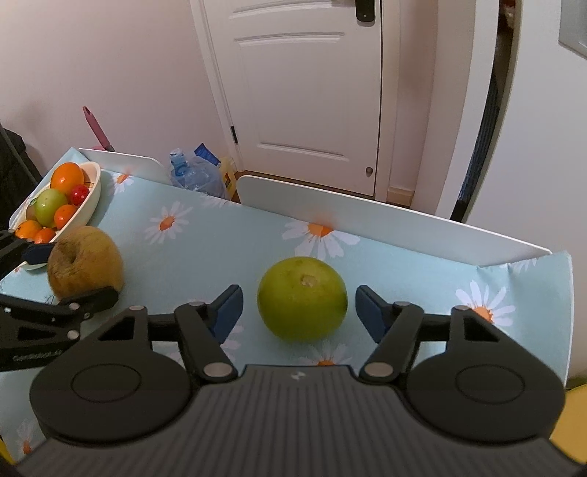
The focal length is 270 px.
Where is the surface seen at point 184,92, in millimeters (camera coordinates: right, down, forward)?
(-510, -605, 1066)

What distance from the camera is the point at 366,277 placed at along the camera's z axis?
19.0cm

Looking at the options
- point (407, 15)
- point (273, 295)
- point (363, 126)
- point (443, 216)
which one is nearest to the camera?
point (273, 295)

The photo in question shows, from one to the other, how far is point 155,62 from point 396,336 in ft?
3.991

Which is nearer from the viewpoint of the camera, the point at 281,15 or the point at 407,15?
the point at 407,15

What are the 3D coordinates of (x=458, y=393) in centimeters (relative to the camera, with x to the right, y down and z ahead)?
(3.5, 3.6, 4.3)

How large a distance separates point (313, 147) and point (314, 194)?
1.102 metres

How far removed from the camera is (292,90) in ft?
3.499

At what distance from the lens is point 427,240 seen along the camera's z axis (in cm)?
18.5

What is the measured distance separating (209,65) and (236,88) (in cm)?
18.4

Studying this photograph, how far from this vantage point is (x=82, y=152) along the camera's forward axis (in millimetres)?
359

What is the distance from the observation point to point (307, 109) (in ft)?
3.653

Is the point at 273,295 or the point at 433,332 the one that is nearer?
the point at 433,332

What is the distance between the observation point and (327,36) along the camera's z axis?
82.8 centimetres

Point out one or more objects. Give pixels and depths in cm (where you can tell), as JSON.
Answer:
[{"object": "green round fruit", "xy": [302, 298], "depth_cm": 12.2}, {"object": "water bottle", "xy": [198, 175]}]

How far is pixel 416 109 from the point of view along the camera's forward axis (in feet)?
2.944

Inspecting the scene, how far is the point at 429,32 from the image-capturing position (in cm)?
65.7

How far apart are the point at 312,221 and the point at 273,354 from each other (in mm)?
112
